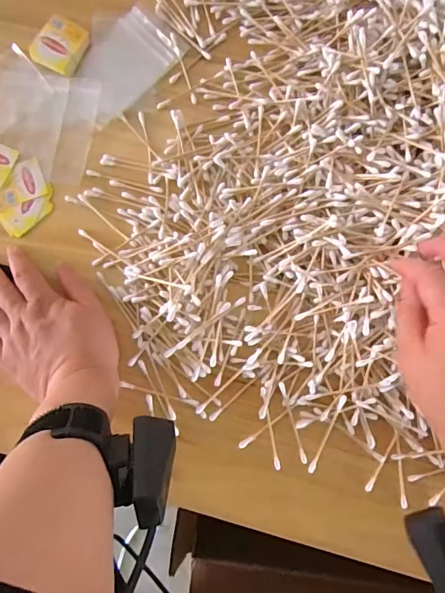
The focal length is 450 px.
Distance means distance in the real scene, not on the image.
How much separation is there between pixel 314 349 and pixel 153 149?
0.242 meters

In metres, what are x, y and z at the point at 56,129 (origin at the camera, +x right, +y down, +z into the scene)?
(-0.160, -0.161, 0.431)

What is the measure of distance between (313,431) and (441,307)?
16.6 cm

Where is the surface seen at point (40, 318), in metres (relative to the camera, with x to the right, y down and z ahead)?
(-0.152, 0.018, 0.371)

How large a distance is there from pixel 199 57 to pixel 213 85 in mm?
34

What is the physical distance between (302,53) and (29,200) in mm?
294

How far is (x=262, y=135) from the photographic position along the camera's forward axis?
16.60 inches

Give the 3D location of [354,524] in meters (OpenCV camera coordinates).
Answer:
(0.115, 0.199, 0.390)

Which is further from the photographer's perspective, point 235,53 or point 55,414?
point 235,53

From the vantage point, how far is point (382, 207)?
38.3 cm

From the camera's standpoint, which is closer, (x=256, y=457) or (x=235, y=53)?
(x=256, y=457)

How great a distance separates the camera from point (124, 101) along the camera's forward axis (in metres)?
0.431

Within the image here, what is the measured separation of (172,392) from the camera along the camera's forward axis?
1.320 ft

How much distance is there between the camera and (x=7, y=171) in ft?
1.401

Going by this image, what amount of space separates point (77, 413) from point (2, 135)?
0.292 meters

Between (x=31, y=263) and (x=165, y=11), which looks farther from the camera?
(x=165, y=11)

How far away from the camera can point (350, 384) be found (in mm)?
397

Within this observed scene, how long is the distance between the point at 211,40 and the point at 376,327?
0.320 meters

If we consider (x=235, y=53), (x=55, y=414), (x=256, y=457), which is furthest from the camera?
(x=235, y=53)

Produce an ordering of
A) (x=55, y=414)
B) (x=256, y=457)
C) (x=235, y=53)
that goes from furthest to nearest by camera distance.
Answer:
1. (x=235, y=53)
2. (x=256, y=457)
3. (x=55, y=414)

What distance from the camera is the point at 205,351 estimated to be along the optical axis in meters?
0.399

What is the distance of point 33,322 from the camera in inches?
14.58

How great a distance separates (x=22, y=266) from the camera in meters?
0.391
